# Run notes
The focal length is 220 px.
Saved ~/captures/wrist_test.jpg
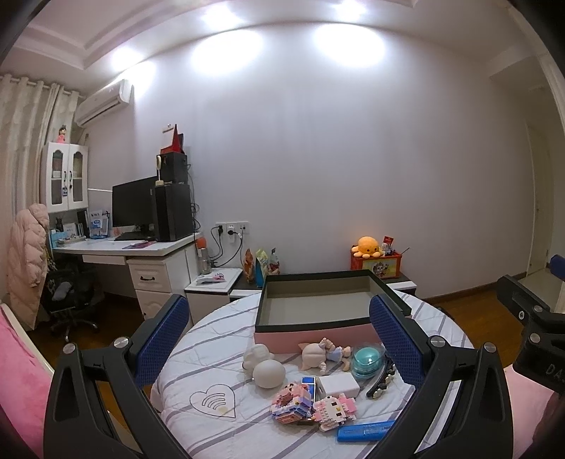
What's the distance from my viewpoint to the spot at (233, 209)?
1.6 m
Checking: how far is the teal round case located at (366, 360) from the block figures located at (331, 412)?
0.1 m
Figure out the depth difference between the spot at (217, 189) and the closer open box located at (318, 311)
1.1 m
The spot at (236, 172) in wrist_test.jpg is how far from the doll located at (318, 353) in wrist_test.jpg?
1.4 m
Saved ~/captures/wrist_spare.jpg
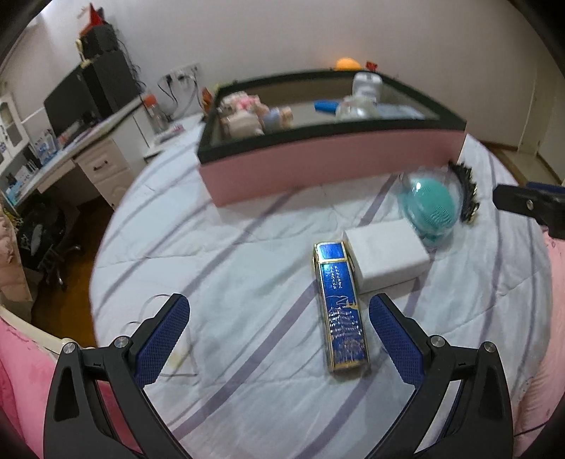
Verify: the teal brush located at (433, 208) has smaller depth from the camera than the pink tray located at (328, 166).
yep
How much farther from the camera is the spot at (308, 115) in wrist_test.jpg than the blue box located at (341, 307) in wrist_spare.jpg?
1.3 m
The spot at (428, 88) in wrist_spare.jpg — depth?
1.1 m
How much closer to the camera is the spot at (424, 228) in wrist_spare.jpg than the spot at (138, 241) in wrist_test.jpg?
1.2 m
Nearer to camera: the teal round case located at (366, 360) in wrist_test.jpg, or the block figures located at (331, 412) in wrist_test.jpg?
the block figures
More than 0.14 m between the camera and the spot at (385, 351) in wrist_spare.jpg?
nope
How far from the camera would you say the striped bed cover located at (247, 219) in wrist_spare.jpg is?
0.2 m
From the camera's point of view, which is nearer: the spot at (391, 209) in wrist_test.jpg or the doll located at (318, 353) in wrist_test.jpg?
the doll located at (318, 353) in wrist_test.jpg
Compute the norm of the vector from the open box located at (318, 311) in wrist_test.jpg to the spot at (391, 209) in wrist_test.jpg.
1.3 m
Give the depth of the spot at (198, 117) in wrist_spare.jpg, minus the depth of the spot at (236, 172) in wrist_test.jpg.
-0.4 m
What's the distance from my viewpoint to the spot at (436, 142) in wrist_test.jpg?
1.3 m
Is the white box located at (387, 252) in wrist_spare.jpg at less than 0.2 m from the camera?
yep
